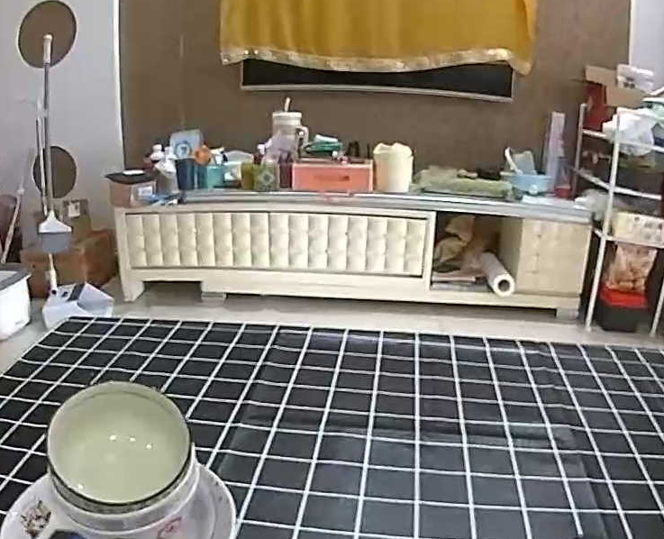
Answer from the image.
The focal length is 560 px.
Query: Distance of the spot at pixel (241, 223) from the lens?
Result: ~1.94 m.
Query: Could you work out the distance between the spot at pixel (310, 296) and the spot at pixel (5, 93)?
Result: ~1.72 m.
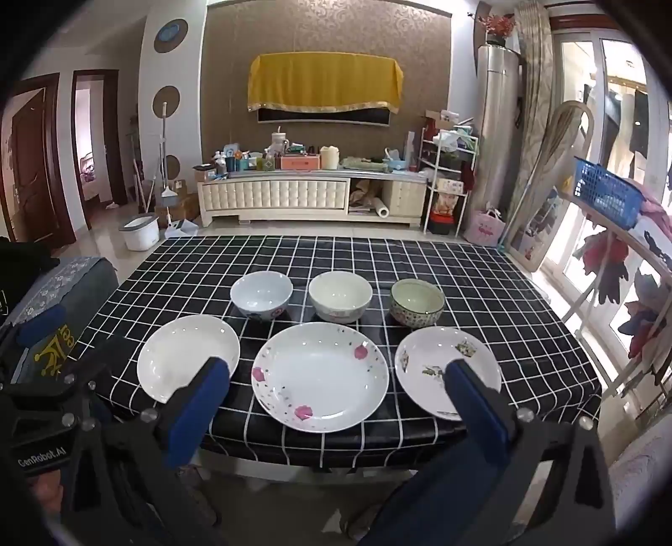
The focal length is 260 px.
Query: Distance of the spot at pixel (122, 228) from the lens?
Result: ~1.38 m.
Query: Could you work out the distance between the spot at pixel (547, 224) and the spot at pixel (150, 182)?
Result: ~3.88 m.
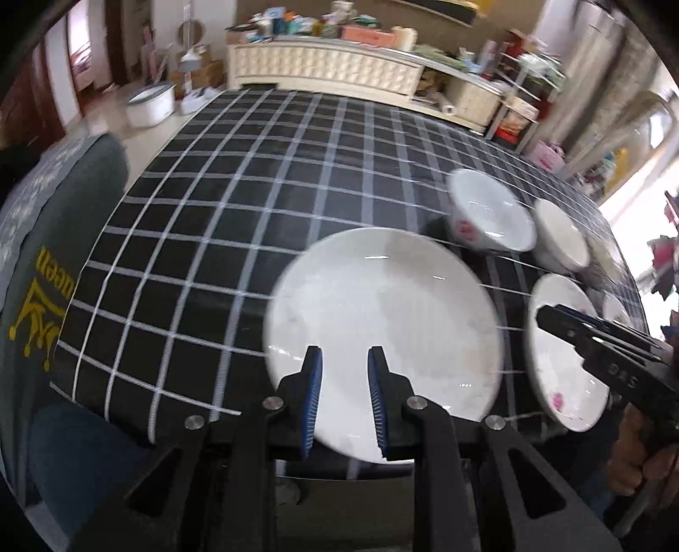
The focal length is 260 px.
Query: Distance of the spot at pixel (362, 294) from the lens?
Result: ~0.21 m.
Query: Could you work out the distance between the spot at pixel (362, 294) and the spot at pixel (541, 145)?
Result: ~2.05 m.
